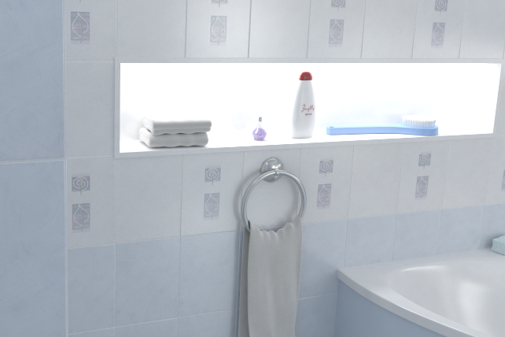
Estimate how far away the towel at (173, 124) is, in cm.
265.4
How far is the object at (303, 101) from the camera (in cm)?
287.9
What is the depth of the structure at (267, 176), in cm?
276.2
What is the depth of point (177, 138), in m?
2.63
